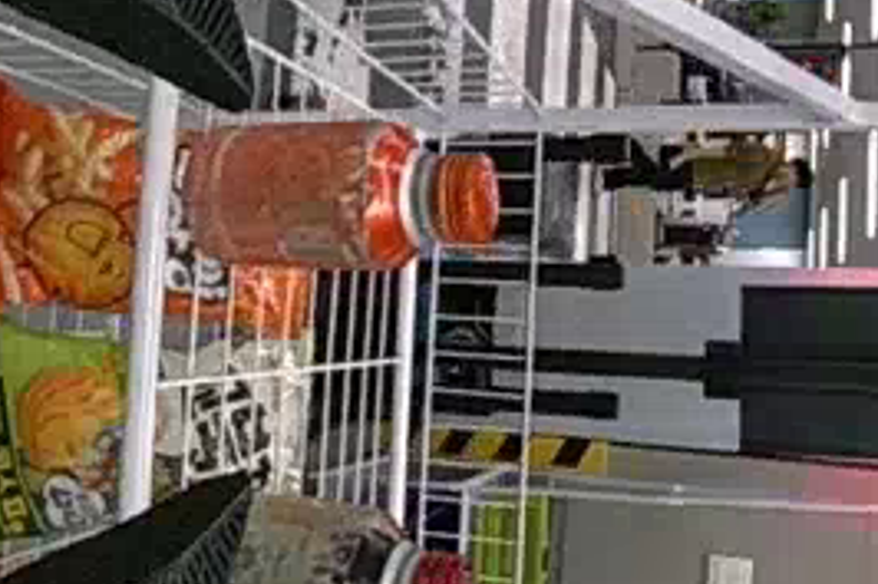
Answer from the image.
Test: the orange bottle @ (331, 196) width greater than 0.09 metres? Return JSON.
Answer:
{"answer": false}
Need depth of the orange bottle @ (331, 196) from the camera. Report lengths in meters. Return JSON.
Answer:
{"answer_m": 0.286}
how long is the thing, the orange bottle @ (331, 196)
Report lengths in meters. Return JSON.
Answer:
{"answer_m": 0.131}
